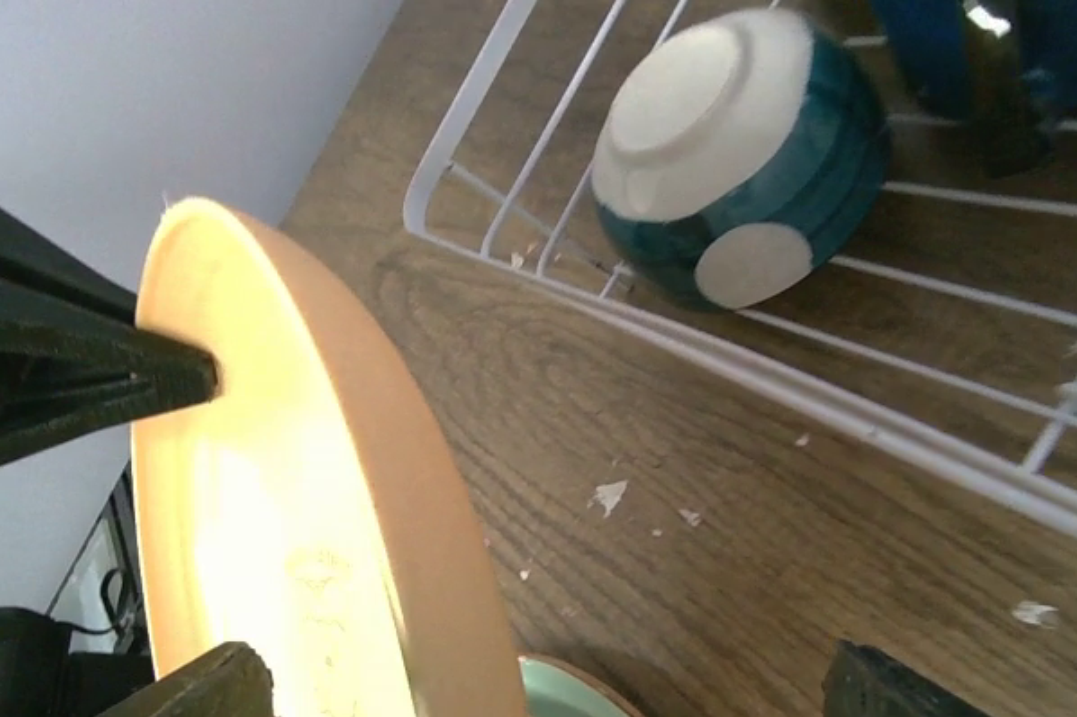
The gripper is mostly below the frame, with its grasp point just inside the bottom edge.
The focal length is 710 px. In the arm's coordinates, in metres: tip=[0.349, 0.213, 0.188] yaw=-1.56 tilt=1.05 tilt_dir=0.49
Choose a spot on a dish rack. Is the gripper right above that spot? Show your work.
Dish rack: pixel (573, 269)
Going straight down, the gripper lands at: (548, 686)
Gap right in the image: about -0.116 m (measured in the arm's xy plane; from this camera angle, the point appears right of the landing spot)
Gap up in the image: about 0.229 m
Image right, in the arm's axes = (cos(yaw), sin(yaw)) = (cos(-1.56), sin(-1.56)) = (0.011, -1.000)
Image up, in the arm's axes = (-sin(yaw), cos(yaw)) = (1.000, 0.011)
Move = gap right * image right + gap up * image up = -0.116 * (0.011, -1.000) + 0.229 * (1.000, 0.011) = (0.228, 0.119) m
Goal = tip + move = (0.349, 0.213) + (0.228, 0.119) = (0.577, 0.332) m
Length of the move = sqrt(0.228^2 + 0.119^2) = 0.257 m
Lined up (within 0.02 m)? 0.257 >= 0.02, so no
